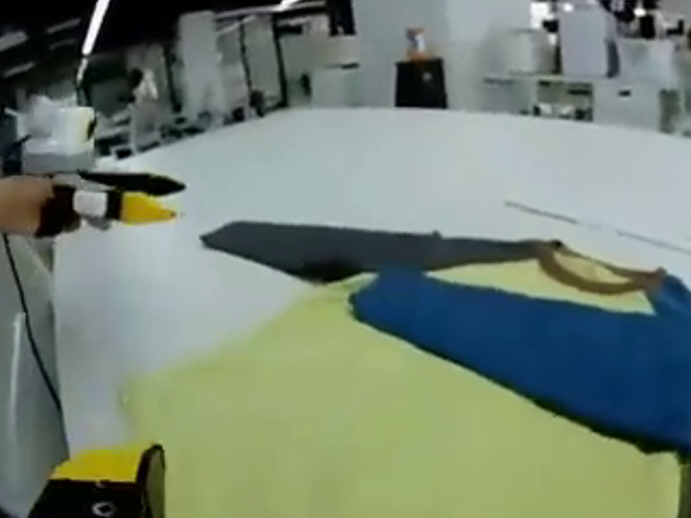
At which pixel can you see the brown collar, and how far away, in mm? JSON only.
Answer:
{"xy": [595, 268], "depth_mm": 383}

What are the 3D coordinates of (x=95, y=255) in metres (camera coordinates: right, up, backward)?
(-0.418, 0.003, -0.673)

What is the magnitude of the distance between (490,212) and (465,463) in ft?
1.285

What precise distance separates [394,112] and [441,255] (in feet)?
3.797

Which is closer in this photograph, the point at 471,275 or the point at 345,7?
the point at 471,275

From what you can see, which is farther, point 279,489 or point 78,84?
point 78,84

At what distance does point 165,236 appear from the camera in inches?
27.30

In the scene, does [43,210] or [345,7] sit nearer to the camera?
[43,210]

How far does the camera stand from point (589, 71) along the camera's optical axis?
2107mm

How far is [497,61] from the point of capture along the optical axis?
9.363ft

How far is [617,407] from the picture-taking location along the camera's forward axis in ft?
0.755

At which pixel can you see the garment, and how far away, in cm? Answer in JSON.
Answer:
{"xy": [407, 491], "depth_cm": 22.4}

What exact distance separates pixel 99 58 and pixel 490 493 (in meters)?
6.011

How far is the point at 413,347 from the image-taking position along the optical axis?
0.338 m

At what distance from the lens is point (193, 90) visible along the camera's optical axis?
5371 mm

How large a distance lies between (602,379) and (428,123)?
1076mm

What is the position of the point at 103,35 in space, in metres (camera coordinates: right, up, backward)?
(-3.107, 2.688, -4.560)

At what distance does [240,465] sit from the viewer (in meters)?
0.260

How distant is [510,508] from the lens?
0.198 metres
